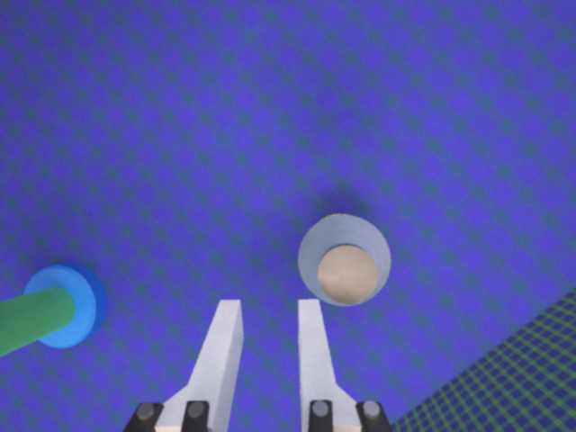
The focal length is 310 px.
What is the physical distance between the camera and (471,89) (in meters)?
0.295

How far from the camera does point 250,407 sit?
0.328 m

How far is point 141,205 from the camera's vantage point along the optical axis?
1.123 feet

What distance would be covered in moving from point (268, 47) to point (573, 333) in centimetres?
84.5

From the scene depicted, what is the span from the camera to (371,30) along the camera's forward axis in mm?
307

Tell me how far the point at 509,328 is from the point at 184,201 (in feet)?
1.128

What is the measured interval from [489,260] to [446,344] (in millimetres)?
90

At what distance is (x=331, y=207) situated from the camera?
314mm

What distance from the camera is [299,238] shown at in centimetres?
31.9

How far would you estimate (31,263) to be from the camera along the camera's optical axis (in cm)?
36.2

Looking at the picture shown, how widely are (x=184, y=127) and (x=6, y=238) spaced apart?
25.1 centimetres

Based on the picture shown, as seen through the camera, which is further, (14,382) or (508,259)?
(14,382)

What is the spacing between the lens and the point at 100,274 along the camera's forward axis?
1.148ft

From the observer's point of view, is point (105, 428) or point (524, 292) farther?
point (105, 428)

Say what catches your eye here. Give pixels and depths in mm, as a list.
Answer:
- bottle (344, 261): 159 mm

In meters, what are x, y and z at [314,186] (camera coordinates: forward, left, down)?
(0.316, -0.027, -0.030)

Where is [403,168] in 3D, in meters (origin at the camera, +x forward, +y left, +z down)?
(0.304, -0.113, -0.046)
